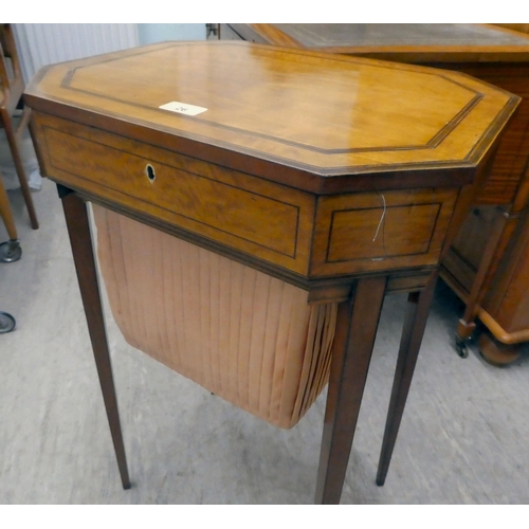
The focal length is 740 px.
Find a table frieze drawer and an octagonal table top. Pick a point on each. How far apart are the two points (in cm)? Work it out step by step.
Table frieze drawer: pixel (183, 192), depth ≈ 70.0 cm
Octagonal table top: pixel (284, 109), depth ≈ 74.0 cm
Difference in the image plane ≈ 13.0 cm
Depth difference = 74.0 - 70.0 = 4.0 cm
Straight-line distance = √(difference in the image plane² + depth difference²) = √(13.0² + 4.0²) = 13.6 cm
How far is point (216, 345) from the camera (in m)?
0.897
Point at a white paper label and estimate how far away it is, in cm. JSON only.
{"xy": [183, 108], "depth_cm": 72.4}
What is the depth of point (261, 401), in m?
0.890
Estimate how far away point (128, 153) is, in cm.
71.6
